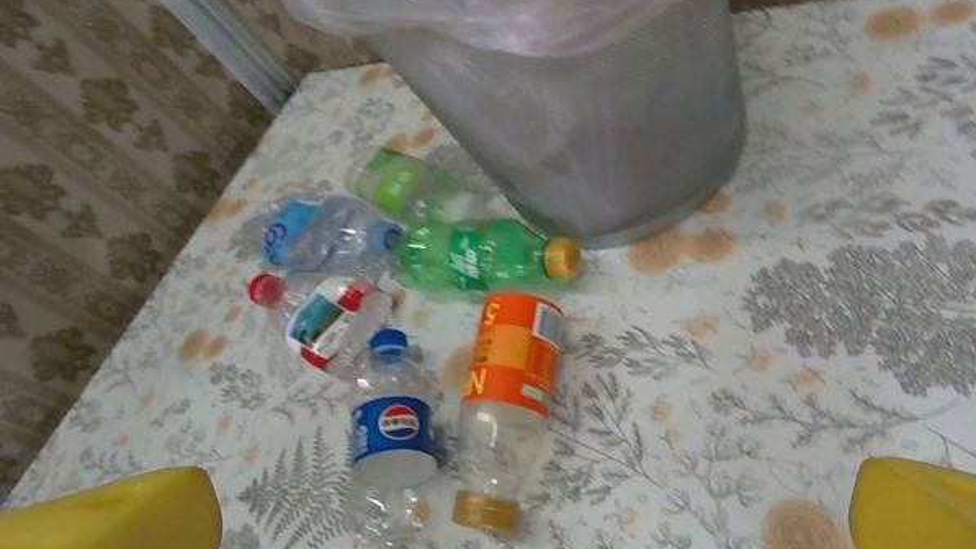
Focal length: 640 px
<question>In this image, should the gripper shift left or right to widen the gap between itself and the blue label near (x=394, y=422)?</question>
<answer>Right</answer>
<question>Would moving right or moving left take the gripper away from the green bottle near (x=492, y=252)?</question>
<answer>Right</answer>
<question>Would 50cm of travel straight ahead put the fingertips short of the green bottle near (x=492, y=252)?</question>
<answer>No</answer>
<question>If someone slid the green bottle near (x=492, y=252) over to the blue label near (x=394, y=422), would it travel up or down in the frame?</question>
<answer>Down</answer>
